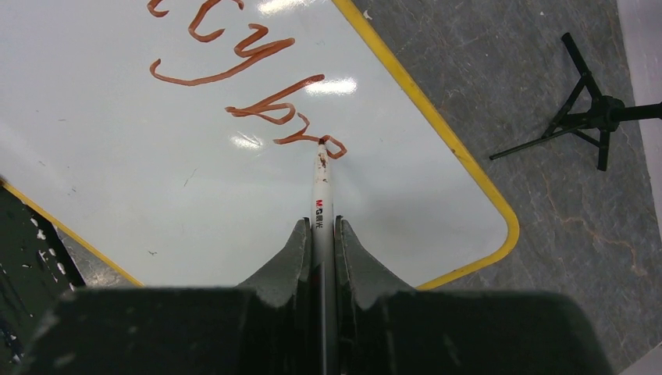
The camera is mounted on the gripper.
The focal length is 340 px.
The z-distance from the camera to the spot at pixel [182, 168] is 0.214 m.
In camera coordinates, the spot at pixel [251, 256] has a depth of 0.243 m.
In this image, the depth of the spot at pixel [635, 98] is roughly 0.469 m.
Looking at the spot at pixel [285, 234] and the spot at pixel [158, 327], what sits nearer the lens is the spot at pixel [158, 327].
